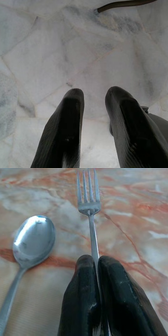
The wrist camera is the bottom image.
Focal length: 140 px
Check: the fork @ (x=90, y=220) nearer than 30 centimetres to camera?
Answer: Yes.
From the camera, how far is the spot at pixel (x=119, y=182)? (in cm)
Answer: 25.3 centimetres or so.
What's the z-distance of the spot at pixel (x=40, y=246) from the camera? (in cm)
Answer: Estimated at 13.1 centimetres.
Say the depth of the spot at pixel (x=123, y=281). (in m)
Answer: Depth: 0.065 metres.
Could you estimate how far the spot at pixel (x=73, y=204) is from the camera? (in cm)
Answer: Somewhere near 20.0 centimetres.
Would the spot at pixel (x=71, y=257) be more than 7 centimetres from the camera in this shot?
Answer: Yes.
